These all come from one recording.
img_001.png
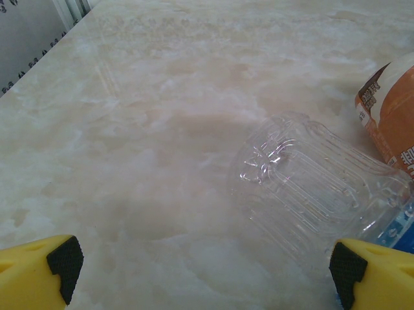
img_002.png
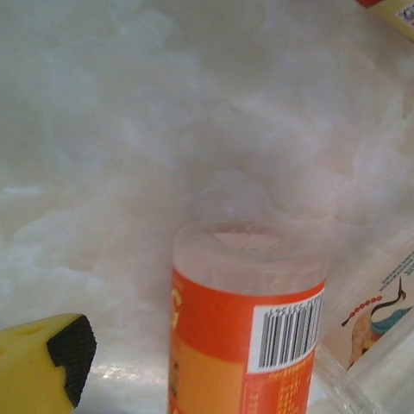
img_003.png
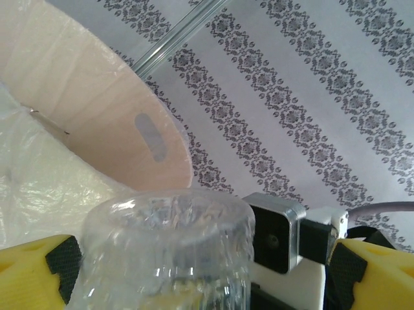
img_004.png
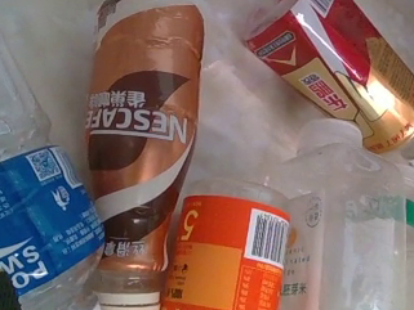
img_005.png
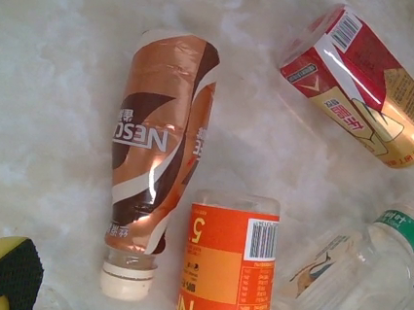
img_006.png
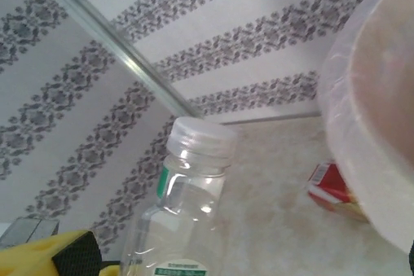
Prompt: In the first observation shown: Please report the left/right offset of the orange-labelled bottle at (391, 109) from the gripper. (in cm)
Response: 11.1 cm right

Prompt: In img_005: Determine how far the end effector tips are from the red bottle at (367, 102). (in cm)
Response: 23.4 cm

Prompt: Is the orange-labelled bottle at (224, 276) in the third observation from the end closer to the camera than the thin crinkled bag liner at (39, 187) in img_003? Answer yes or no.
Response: no

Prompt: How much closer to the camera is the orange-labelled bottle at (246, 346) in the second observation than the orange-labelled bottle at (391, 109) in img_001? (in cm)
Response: 4.3 cm

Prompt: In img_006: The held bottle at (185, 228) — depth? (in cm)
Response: 18.5 cm

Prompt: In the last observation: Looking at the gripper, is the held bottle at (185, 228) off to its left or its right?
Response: left

